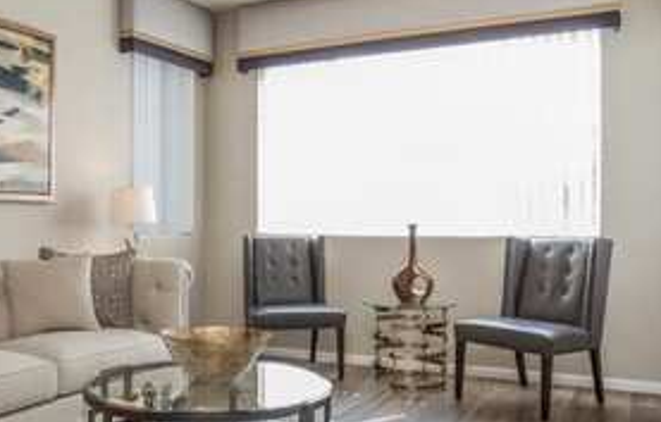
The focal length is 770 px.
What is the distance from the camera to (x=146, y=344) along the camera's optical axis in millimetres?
3743

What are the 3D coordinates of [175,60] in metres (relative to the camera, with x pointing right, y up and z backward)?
(-1.16, 1.11, -5.53)

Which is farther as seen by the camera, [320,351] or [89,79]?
[320,351]

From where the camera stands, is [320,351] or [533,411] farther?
[320,351]

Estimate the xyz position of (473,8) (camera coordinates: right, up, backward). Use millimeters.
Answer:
(903, 1321, -5137)

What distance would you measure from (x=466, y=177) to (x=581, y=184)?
704 millimetres

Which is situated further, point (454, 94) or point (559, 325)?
point (454, 94)

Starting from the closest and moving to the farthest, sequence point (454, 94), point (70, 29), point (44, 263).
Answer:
point (44, 263) → point (70, 29) → point (454, 94)

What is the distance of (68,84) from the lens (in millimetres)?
4521

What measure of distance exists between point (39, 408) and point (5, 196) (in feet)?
4.62

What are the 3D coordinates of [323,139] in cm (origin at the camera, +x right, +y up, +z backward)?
(-8, 54, -575)

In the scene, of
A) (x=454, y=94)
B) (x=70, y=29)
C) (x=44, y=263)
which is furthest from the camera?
(x=454, y=94)

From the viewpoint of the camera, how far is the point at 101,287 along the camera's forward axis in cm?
398

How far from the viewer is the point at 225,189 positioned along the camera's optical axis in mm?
6013

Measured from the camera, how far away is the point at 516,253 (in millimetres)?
4763

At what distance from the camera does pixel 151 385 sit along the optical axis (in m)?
2.80

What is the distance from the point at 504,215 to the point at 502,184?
0.67ft

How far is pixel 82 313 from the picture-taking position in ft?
12.3

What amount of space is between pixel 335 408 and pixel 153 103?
8.35 ft

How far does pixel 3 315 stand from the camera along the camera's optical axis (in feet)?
11.9

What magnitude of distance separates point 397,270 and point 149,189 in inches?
73.8

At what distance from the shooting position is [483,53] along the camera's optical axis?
5.30m

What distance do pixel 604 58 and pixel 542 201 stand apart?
952 millimetres
